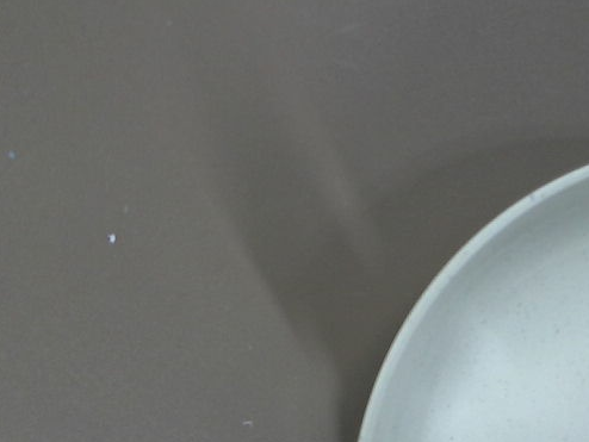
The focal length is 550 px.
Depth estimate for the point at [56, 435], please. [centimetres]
16.3

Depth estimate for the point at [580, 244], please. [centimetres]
15.8

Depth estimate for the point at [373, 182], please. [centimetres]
16.3

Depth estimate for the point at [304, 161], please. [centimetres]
16.1

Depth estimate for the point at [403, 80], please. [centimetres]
16.1

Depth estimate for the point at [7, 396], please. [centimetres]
16.1

